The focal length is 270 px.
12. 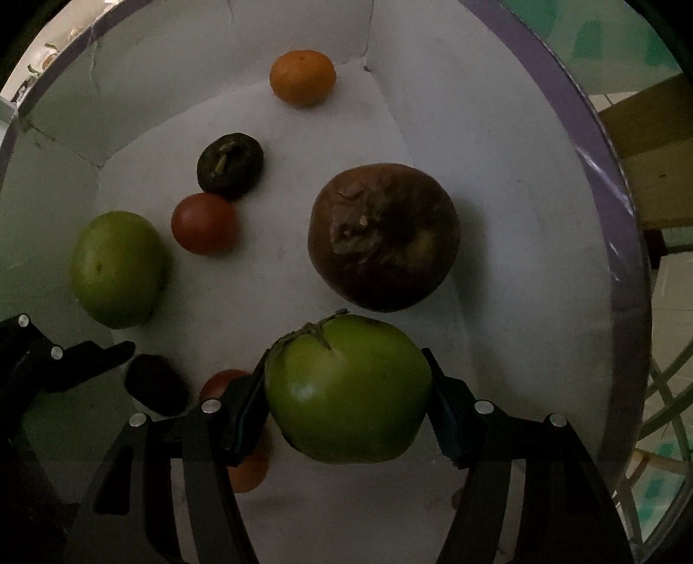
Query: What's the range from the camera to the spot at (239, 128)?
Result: Roughly 14.8 centimetres.
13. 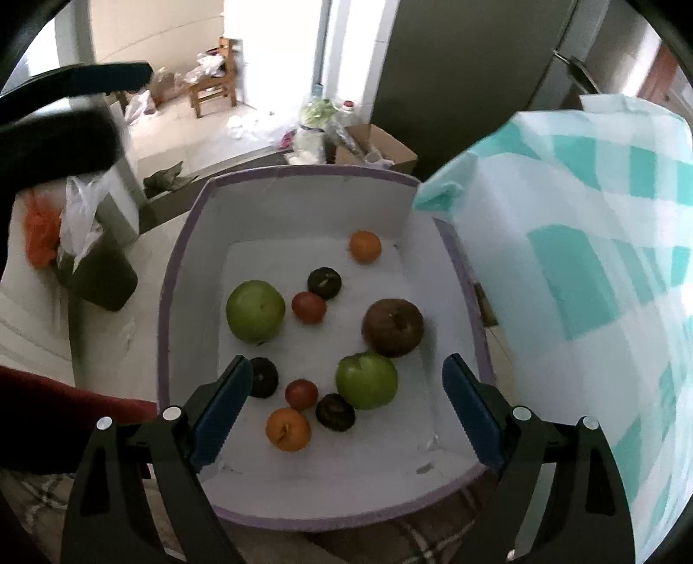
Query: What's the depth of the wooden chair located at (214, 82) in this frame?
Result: Roughly 120.9 centimetres.
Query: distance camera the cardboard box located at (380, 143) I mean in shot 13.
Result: Roughly 95.8 centimetres.
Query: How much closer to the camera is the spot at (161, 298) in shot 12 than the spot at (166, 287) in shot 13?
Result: 4.7 centimetres.
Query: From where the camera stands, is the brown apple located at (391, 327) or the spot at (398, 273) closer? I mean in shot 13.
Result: The brown apple located at (391, 327).
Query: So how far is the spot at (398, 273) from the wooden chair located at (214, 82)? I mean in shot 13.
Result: Roughly 184.2 centimetres.
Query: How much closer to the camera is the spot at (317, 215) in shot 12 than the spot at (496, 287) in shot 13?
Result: 3.3 centimetres.
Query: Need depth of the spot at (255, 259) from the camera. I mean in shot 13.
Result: Roughly 34.4 centimetres.
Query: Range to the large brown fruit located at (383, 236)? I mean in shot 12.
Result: Roughly 9.2 centimetres.
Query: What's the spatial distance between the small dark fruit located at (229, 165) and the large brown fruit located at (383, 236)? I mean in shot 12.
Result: Roughly 9.8 centimetres.
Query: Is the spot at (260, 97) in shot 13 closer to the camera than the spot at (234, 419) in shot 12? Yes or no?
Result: No.
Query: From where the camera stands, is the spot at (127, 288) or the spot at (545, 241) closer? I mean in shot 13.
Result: The spot at (545, 241).
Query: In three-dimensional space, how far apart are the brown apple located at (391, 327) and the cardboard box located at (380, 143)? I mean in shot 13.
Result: Roughly 93.4 centimetres.
